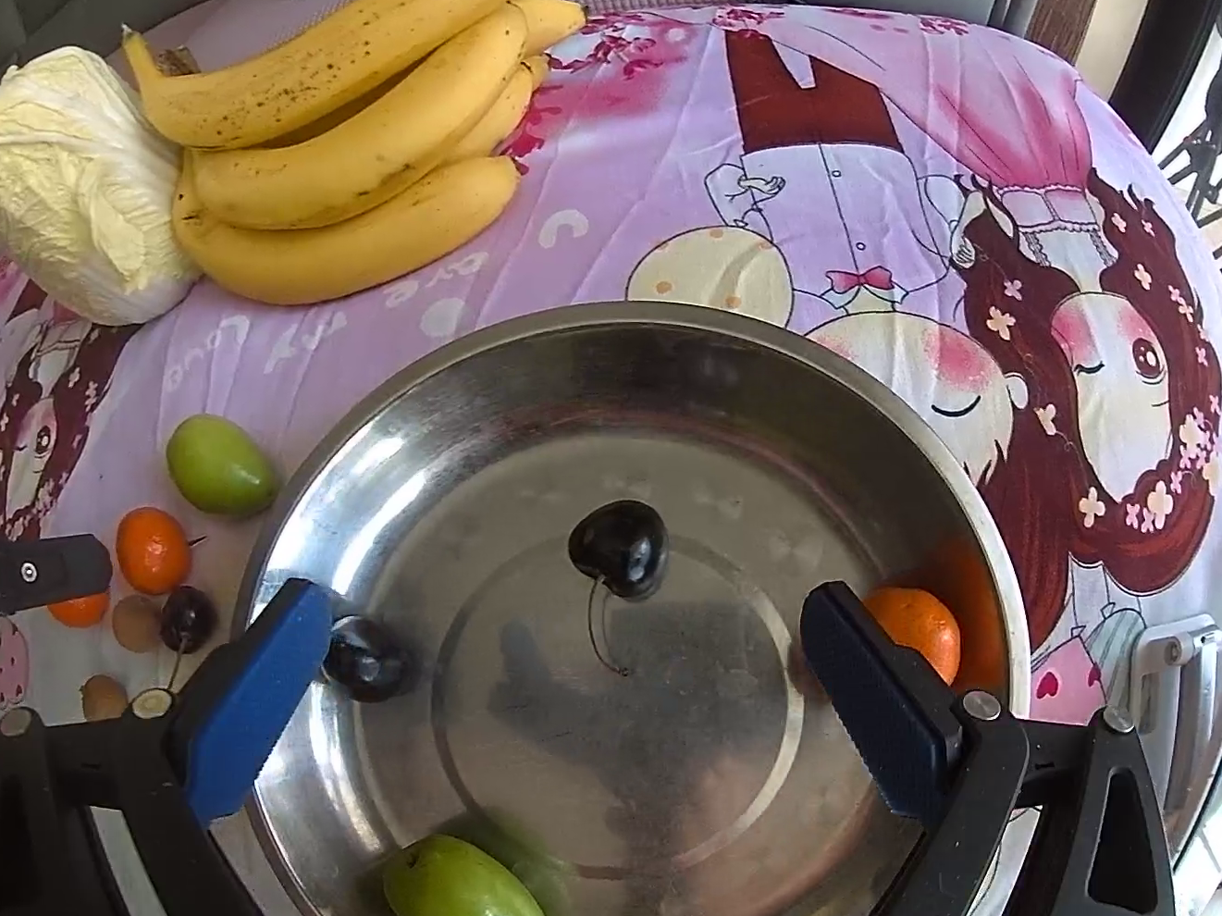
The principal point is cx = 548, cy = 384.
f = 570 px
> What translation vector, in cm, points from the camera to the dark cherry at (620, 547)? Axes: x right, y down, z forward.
(1.6, 3.6, 15.3)
